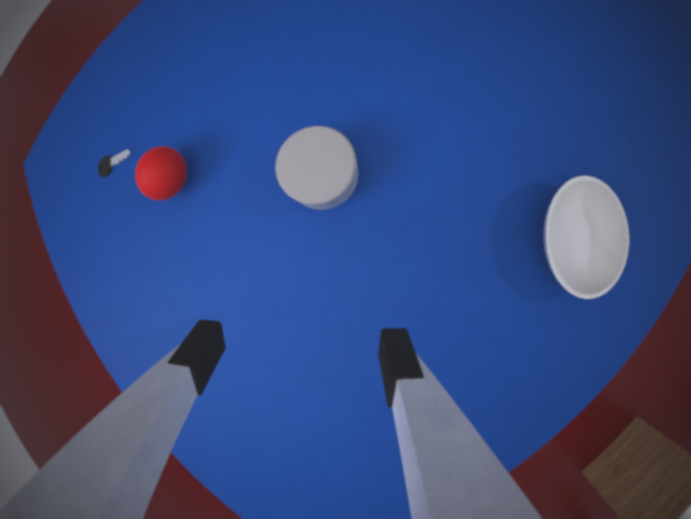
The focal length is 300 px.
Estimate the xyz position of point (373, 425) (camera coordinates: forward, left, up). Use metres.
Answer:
(0.201, -0.021, -0.123)

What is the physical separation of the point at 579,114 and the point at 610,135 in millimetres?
38

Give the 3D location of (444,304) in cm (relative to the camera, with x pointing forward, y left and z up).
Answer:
(19.3, -6.6, -3.0)

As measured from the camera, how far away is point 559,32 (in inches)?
6.71

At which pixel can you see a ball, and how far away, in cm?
(160, 173), 17.0 cm

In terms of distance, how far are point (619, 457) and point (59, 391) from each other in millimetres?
3675

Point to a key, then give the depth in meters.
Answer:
[110,162], 0.208 meters

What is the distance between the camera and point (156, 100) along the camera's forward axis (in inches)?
8.07

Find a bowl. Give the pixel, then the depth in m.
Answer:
(585, 236), 0.177 m

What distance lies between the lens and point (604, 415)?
1054 millimetres

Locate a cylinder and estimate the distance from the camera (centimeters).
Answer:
(318, 167), 16.6 centimeters

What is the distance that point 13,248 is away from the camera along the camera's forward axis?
1.363 m

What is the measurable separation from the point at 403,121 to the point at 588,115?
16.6cm

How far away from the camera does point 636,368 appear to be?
102.6cm

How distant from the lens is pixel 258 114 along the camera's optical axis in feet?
0.649

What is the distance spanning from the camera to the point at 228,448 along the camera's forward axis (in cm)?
21.4

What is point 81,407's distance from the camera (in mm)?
1343

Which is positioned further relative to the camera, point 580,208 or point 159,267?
point 159,267

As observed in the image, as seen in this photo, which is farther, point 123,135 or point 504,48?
point 123,135

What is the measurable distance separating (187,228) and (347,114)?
143 mm
